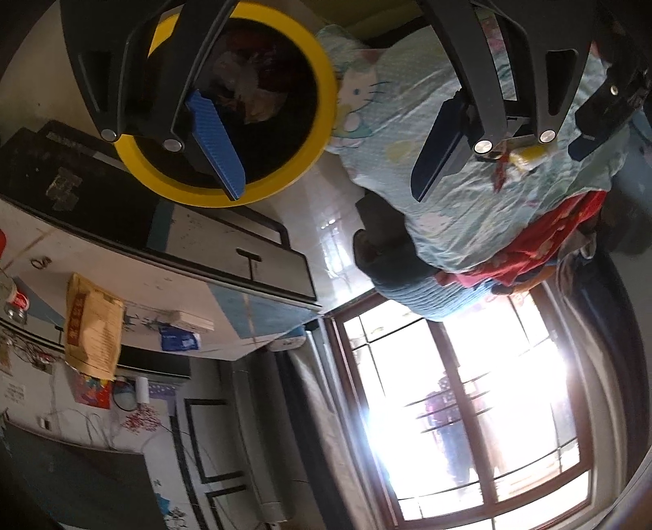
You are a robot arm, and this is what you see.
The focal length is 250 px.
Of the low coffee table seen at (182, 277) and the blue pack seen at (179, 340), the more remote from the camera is the blue pack.
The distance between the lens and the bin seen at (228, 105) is 13 inches.
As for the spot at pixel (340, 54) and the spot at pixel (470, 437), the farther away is the spot at pixel (470, 437).
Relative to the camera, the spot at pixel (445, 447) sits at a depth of 52 inches.
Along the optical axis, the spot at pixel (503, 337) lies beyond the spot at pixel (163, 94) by 53 inches.
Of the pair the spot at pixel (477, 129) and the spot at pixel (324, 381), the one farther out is the spot at pixel (324, 381).
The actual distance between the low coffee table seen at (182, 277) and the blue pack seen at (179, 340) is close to 14 inches.
